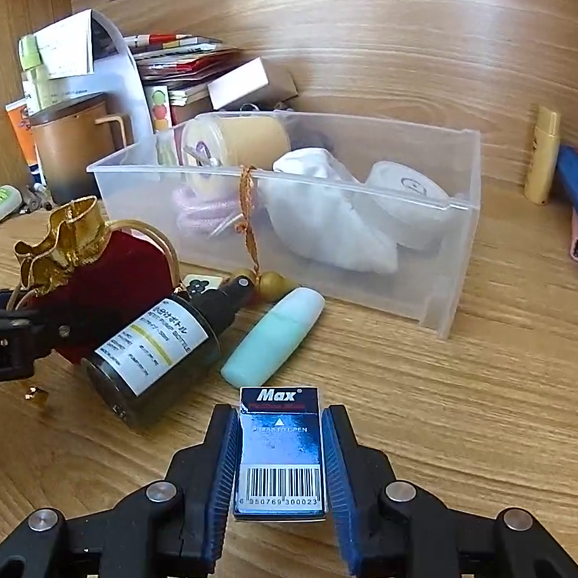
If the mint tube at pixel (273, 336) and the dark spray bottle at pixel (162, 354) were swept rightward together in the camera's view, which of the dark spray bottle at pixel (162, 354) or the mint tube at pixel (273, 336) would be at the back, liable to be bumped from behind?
The dark spray bottle.

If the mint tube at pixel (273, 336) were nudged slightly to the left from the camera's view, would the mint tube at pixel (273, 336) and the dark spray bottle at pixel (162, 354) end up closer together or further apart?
Closer together.

